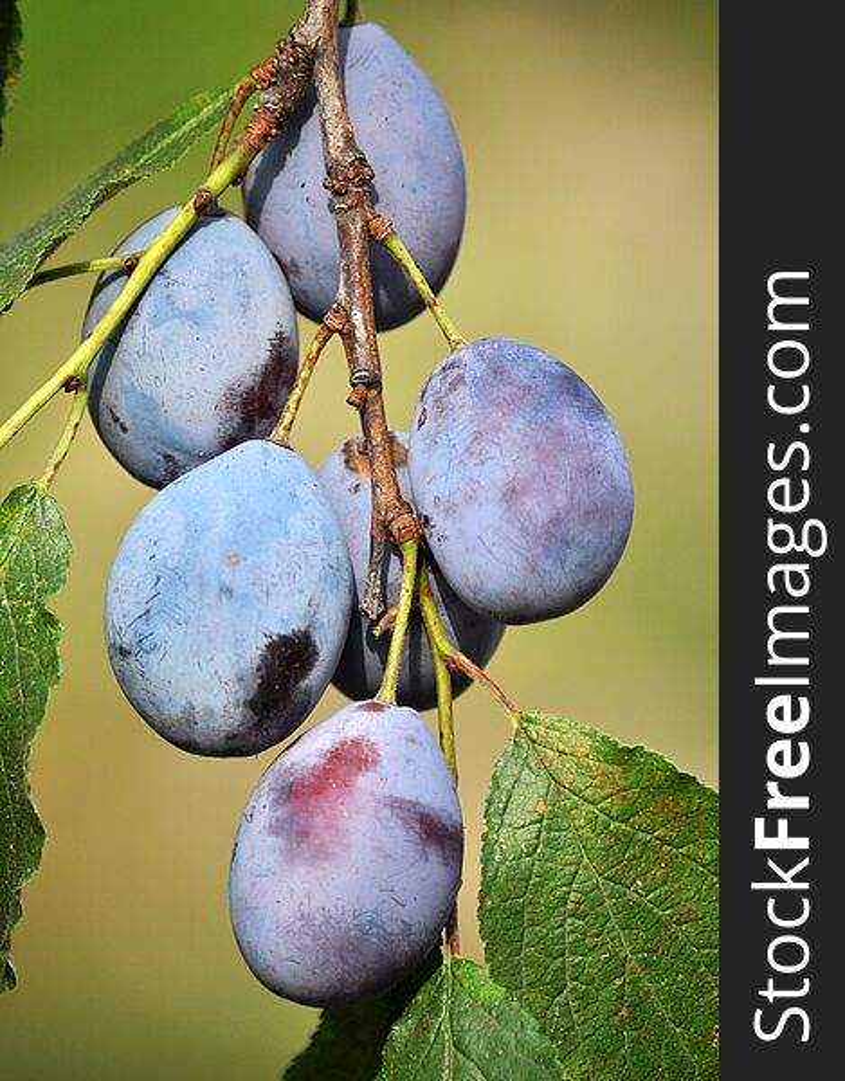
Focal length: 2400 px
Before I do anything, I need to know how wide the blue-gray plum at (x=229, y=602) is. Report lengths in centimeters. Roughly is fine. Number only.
3
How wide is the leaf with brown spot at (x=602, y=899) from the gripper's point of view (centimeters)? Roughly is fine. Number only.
3
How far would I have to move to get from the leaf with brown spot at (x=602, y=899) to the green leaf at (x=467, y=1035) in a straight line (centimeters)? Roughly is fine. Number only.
3
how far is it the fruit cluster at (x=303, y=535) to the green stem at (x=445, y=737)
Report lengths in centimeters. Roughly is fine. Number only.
4
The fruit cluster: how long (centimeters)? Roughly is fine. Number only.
13
